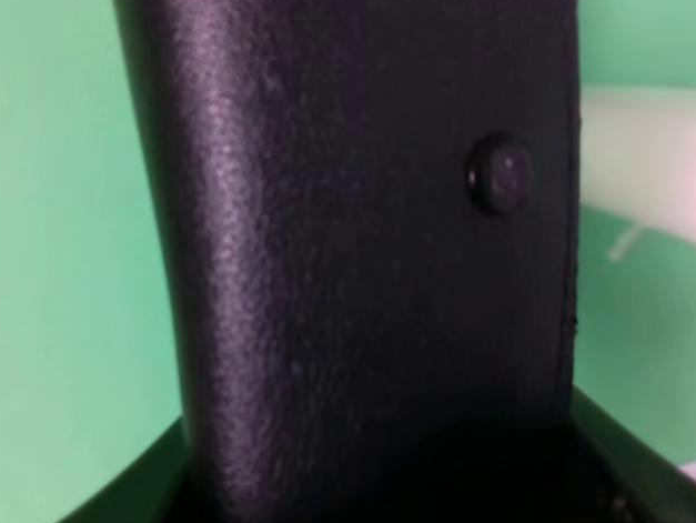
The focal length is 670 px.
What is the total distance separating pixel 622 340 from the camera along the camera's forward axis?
37.1 centimetres

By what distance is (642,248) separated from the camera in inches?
14.10

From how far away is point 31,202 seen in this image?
306mm

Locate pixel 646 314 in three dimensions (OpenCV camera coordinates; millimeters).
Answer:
(161, 29, 369)

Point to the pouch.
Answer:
(359, 248)

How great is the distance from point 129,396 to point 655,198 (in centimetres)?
25.3

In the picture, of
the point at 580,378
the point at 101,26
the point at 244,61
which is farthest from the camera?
the point at 580,378

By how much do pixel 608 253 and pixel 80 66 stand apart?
0.27m

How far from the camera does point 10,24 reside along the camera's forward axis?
0.940 feet

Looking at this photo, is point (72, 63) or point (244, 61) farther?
point (72, 63)

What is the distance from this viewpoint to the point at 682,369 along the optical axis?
0.38 metres

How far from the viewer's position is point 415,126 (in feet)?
0.23

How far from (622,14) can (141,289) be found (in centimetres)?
26.4

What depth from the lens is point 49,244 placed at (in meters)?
0.31

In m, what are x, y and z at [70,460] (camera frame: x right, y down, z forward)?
(-0.138, 0.099, 0.340)

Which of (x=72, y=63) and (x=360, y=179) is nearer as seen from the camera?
(x=360, y=179)

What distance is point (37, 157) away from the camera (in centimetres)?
30.1

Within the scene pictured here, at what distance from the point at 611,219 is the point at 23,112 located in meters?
0.29
